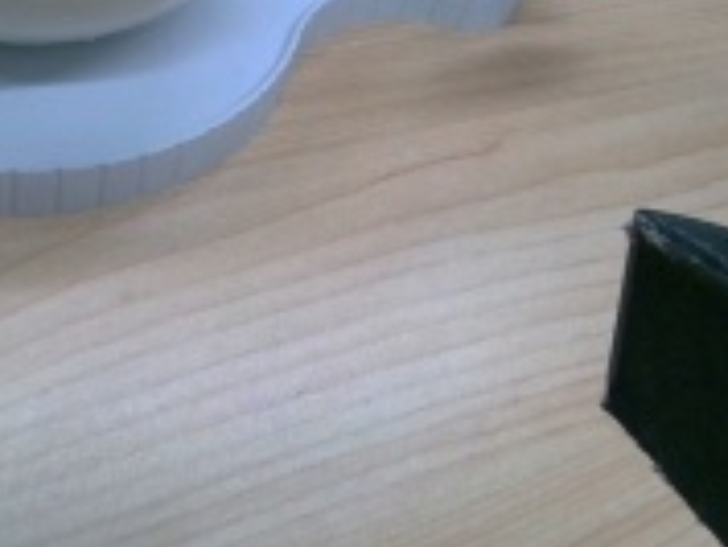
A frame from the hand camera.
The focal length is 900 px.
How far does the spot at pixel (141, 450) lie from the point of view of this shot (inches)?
6.9
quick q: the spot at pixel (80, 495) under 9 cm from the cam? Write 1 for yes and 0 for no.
0
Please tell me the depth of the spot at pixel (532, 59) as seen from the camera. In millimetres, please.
295
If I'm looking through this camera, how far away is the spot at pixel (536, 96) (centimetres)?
28.4
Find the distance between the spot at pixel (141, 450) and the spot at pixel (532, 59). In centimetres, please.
18.6
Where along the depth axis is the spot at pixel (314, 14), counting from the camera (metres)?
0.255
